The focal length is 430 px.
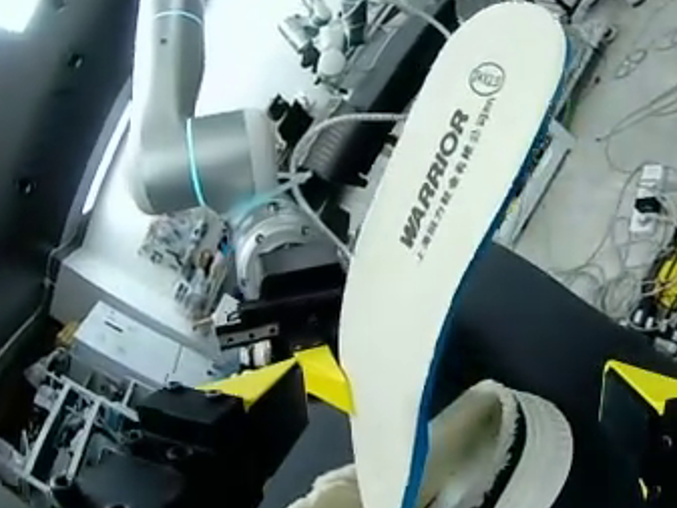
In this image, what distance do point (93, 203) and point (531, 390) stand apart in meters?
5.403

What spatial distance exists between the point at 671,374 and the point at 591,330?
64 millimetres

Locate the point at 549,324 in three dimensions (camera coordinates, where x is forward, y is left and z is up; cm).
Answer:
(25.5, -13.7, -4.9)

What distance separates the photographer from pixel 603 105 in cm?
132.1

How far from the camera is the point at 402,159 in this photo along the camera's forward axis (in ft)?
0.523

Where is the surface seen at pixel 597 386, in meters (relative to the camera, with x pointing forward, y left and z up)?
(0.200, -0.141, -0.080)

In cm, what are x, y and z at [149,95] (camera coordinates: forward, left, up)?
(41.9, 22.1, 16.5)

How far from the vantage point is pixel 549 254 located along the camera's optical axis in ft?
4.332

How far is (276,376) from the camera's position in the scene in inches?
3.98

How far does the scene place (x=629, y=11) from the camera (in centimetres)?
136.1

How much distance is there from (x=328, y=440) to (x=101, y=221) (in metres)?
5.185

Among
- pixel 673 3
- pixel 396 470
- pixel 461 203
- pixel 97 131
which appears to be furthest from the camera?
pixel 97 131

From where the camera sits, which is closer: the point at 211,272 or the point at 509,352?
the point at 509,352

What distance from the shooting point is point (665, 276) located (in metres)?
0.821

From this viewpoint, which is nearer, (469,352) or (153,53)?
(469,352)

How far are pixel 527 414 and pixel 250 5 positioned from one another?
15.952 ft

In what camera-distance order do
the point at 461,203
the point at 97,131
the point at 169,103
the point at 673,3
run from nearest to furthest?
the point at 461,203 → the point at 169,103 → the point at 673,3 → the point at 97,131

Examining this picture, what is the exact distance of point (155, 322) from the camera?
4.434m

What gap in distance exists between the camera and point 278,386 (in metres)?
0.099

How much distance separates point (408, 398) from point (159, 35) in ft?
1.590

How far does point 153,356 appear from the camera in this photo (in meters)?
3.954

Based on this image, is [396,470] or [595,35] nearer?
[396,470]

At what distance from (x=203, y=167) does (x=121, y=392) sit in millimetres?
4029
